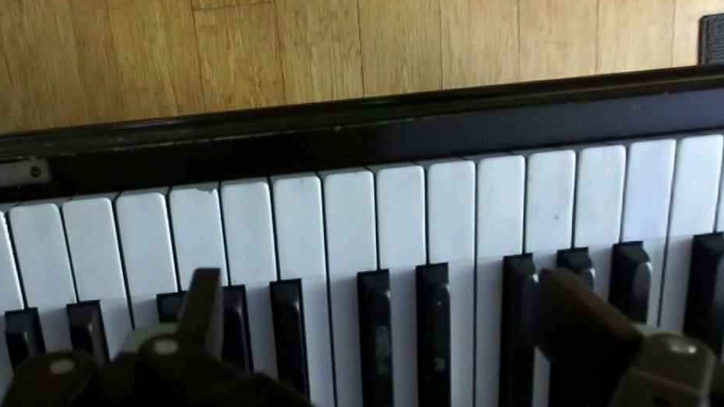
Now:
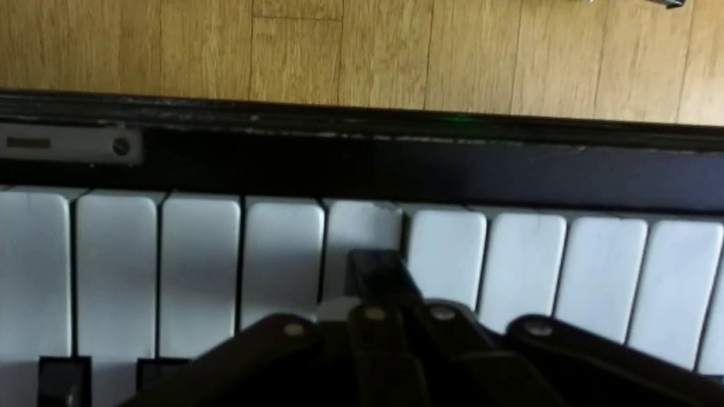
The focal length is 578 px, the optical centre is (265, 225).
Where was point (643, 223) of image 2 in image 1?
[371, 173]
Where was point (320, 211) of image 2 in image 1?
[161, 195]
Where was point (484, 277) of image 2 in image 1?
[276, 223]
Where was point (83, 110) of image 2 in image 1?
[9, 150]
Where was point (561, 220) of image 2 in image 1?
[316, 179]
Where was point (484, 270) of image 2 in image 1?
[275, 218]
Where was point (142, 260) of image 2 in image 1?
[57, 243]
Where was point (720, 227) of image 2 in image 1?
[422, 168]
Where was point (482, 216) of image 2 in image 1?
[265, 183]
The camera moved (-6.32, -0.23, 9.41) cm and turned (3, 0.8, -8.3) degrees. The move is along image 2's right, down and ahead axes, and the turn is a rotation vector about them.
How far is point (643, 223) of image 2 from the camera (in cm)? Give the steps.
Same point in image 1: (371, 173)
Lens distortion: small
With the camera's turn undone = (371, 173) rotated by (-3, -0.8, 8.3) degrees = (367, 219)
Disparity in x = 367 - 643 = -276 px
Pixels from centre = 367 - 265 = 102 px
Depth = (focal length × move right - pixels from centre × move ahead) / disparity = (578 × (-6.32) - 102 × 9.41) / (-276) = (-3652.96 - 959.82) / (-276) = -4612.78 / (-276) = 16.7 cm
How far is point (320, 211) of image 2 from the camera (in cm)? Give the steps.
Same point in image 1: (161, 195)
Lens distortion: small
With the camera's turn undone = (161, 195) rotated by (-3, -0.8, 8.3) degrees = (156, 210)
Disparity in x = 156 - 320 = -164 px
Pixels from centre = 156 - 265 = -109 px
Depth = (focal length × move right - pixels from centre × move ahead) / disparity = (578 × (-6.32) - (-109) × 9.41) / (-164) = (-3652.96 - (-1025.69)) / (-164) = -2627.27 / (-164) = 16.0 cm
